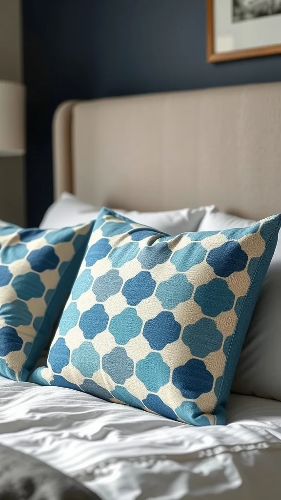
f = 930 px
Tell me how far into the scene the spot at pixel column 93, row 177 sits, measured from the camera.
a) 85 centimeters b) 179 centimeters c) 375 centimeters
c
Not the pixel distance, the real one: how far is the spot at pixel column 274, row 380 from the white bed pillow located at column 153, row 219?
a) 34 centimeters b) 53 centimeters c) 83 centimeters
c
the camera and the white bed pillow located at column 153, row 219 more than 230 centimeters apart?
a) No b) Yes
b
